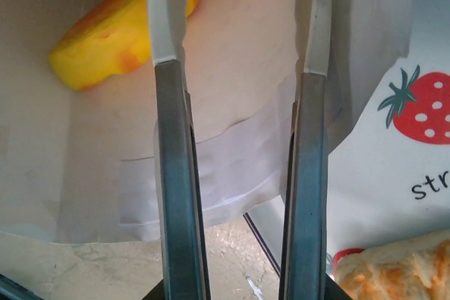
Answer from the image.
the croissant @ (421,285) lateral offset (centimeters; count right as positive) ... +11.3
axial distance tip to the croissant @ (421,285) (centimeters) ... 6.9
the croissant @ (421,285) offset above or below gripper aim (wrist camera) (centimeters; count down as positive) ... +7.4
